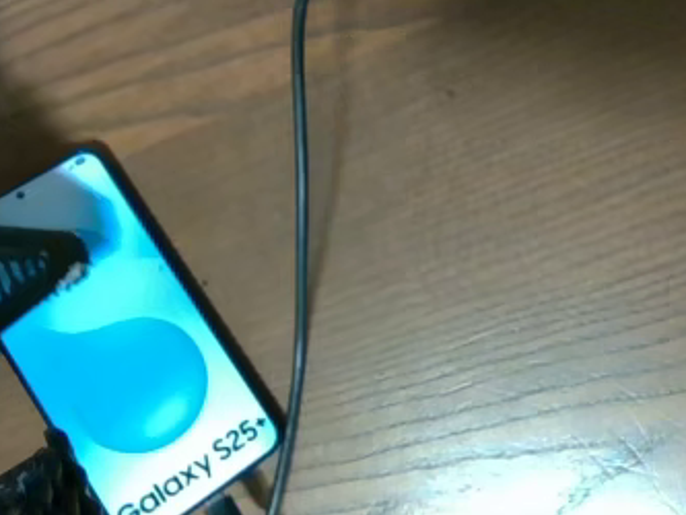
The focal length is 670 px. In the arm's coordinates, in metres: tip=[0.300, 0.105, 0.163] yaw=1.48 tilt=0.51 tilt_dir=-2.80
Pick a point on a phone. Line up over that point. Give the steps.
Phone: pixel (132, 367)
Spot straight below the gripper: (502, 348)
Offset right in the image ≈ -0.157 m
Offset up in the image ≈ -0.012 m
Image right, in the arm's axes = (cos(yaw), sin(yaw)) = (cos(1.48), sin(1.48)) = (0.091, 0.996)
Image up, in the arm's axes = (-sin(yaw), cos(yaw)) = (-0.996, 0.091)
Move = offset right × image right + offset up × image up = -0.157 × (0.091, 0.996) + (-0.012) × (-0.996, 0.091) = (-0.002, -0.157) m
Goal = tip + move = (0.300, 0.105) + (-0.002, -0.157) = (0.298, -0.052) m
Distance to move = √((-0.002)² + (-0.157)²) = 0.157 m
Lined up to begin with (within 0.02 m)? 0.157 ≥ 0.02, so no
